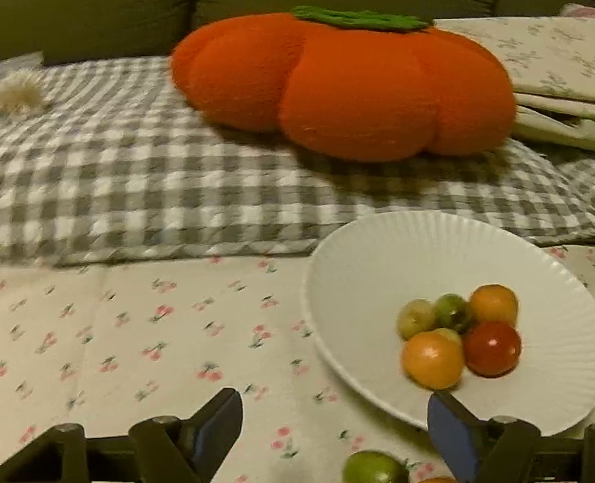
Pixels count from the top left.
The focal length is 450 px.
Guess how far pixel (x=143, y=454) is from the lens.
80 millimeters
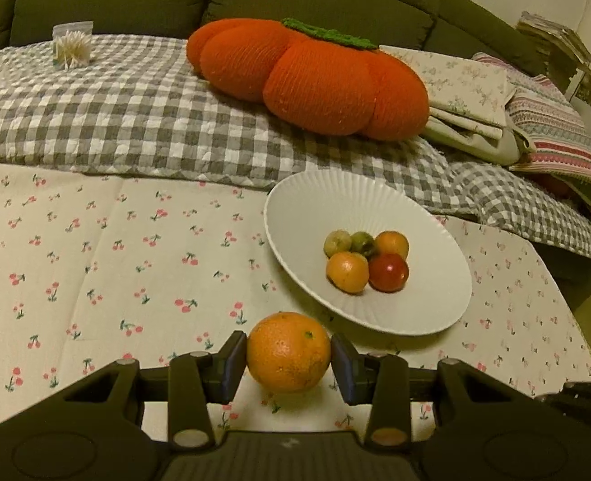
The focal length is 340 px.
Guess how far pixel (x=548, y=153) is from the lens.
537 millimeters
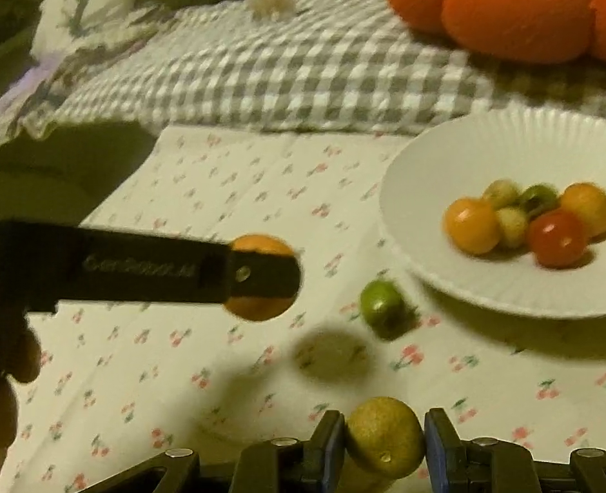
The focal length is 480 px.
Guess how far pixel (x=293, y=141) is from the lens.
466 millimeters
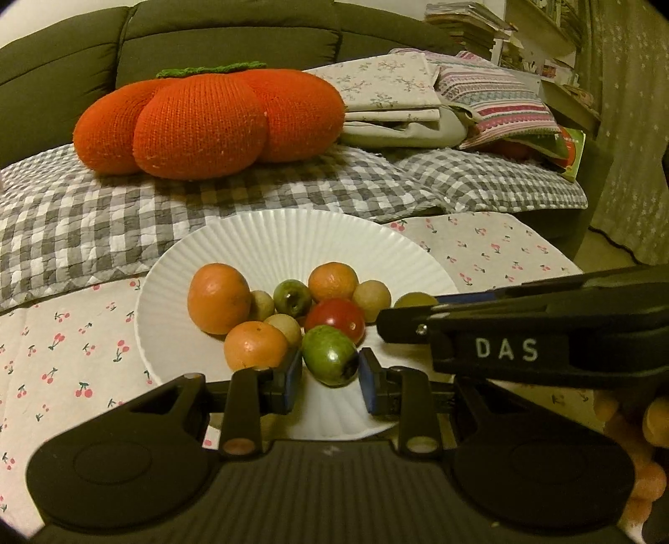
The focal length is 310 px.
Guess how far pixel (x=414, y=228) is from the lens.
316 millimeters
